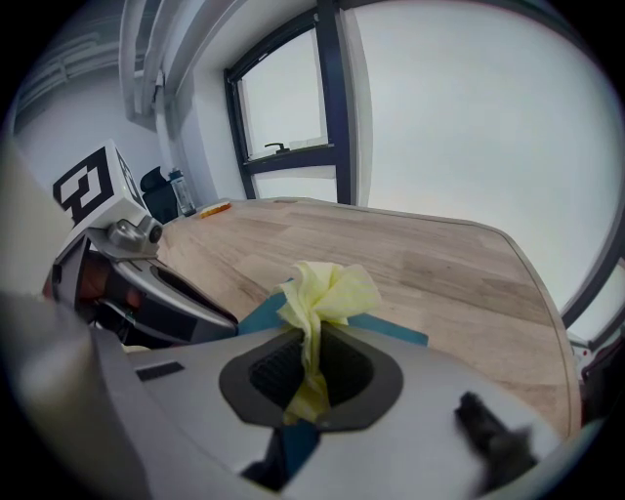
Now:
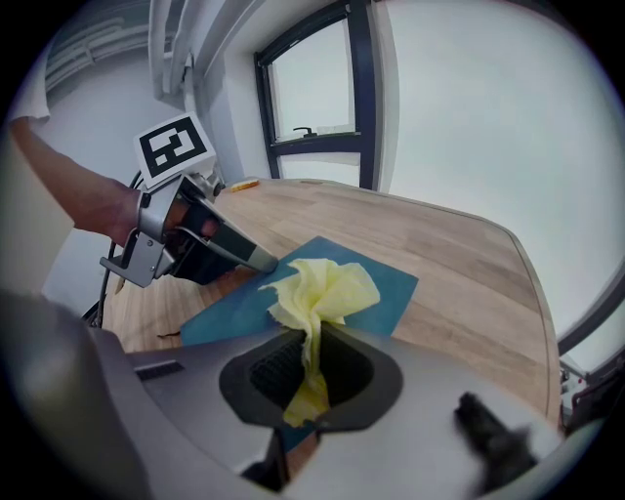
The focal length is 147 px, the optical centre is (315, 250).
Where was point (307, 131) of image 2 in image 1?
[279, 147]
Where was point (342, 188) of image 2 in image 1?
[319, 206]
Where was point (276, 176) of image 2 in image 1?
[251, 195]
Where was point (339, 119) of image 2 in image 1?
[311, 132]
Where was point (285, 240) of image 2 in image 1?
[251, 285]
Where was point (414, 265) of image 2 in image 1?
[414, 304]
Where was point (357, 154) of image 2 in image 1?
[332, 167]
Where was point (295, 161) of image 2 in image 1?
[269, 179]
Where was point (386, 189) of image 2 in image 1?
[365, 202]
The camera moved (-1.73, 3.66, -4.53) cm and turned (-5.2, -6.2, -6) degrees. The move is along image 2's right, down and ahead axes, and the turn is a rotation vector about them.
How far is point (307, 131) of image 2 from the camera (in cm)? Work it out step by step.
Same point in image 1: (279, 147)
Lens distortion: too large to triangulate
Depth by eye ≈ 86.1 cm
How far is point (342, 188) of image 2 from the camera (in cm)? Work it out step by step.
Same point in image 1: (319, 206)
Lens distortion: small
With the camera's turn undone = (319, 206) rotated by (5.2, 6.2, 6) degrees = (341, 192)
Parallax in y = 192 - 188 = 4 px, too small to triangulate
Depth by eye ≈ 45.4 cm
